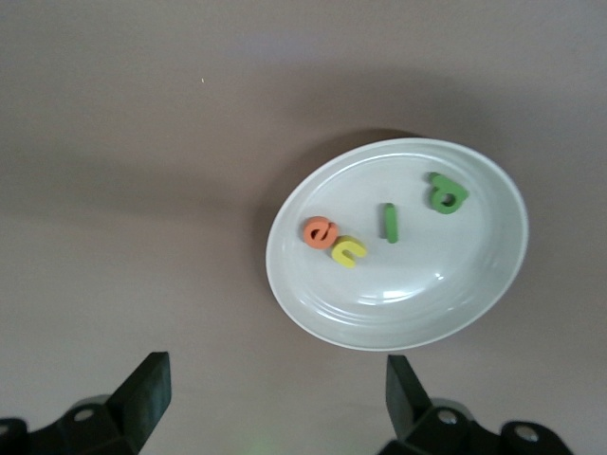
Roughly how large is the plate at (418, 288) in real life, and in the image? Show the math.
Real size ≈ 19.4 cm
Opposite edges: (267, 244), (525, 244)
Size in pixels = 525 - 267 = 258 px
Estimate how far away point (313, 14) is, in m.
0.218
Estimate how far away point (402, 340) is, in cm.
33.6
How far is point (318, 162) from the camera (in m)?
0.267
